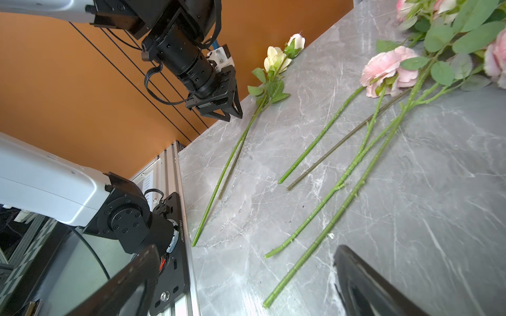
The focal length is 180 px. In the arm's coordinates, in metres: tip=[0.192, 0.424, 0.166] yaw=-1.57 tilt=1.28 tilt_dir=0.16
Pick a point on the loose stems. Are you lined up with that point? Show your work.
Loose stems: at (322, 134)
Where the gripper would land if it went straight down: (313, 294)
Gap right in the image ≈ 0.071 m
Gap up in the image ≈ 0.200 m
Image right, in the arm's axes = (cos(yaw), sin(yaw)) = (cos(-1.57), sin(-1.57)) = (0.001, -1.000)
Image up, in the arm's axes = (-sin(yaw), cos(yaw)) = (1.000, 0.001)
Move = gap right × image right + gap up × image up = 0.071 × (0.001, -1.000) + 0.200 × (1.000, 0.001) = (0.200, -0.071) m
Goal = tip + move = (0.192, 0.424) + (0.200, -0.071) = (0.392, 0.353) m
Distance to move = √(0.200² + (-0.071)²) = 0.212 m
Lined up (within 0.02 m)? 0.212 ≥ 0.02, so no
